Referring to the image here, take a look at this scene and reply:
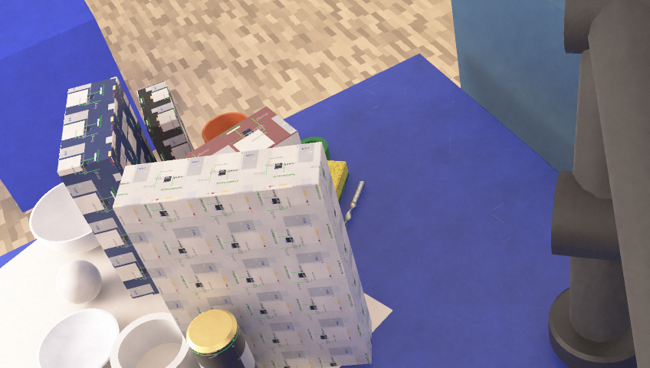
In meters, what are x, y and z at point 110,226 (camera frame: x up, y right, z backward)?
(-0.050, -0.250, -0.959)

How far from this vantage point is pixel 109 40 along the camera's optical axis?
3255 millimetres

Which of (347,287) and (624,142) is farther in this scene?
(347,287)

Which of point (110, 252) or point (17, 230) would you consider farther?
point (17, 230)

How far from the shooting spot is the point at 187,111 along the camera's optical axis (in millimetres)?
2812

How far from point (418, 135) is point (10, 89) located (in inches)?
62.41

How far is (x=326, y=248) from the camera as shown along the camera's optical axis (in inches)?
30.55

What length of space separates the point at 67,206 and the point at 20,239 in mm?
1468

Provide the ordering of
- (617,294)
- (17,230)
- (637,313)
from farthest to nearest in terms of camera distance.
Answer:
(17,230) → (617,294) → (637,313)

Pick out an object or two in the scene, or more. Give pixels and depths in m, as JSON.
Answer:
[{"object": "bowl", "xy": [79, 340], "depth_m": 1.016}]

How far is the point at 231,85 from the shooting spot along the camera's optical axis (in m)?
2.867

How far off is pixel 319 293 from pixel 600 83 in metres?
0.346

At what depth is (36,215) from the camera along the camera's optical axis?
113.4 cm

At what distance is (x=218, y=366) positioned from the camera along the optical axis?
0.823m

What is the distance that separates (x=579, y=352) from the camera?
0.831m

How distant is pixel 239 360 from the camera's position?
833mm

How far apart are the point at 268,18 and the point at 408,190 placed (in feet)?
7.085

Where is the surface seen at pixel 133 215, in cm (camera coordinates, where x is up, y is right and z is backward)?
(-2.9, -17.6, -75.6)
